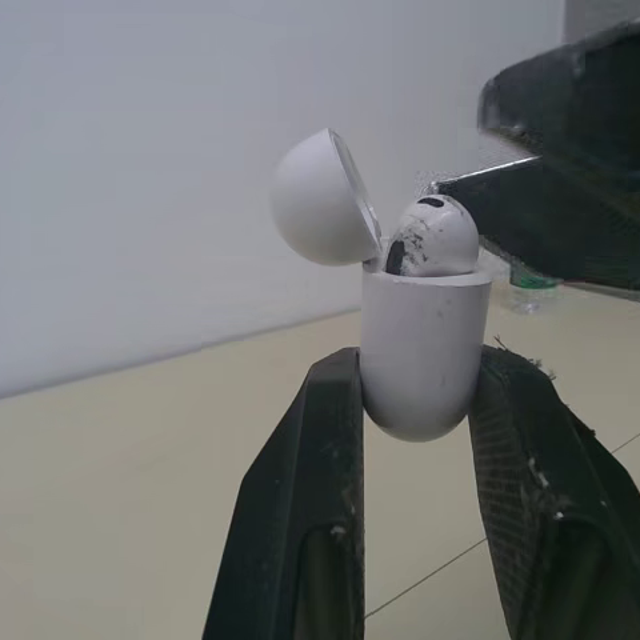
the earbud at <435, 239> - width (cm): 1.3
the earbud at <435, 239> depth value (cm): 7.9
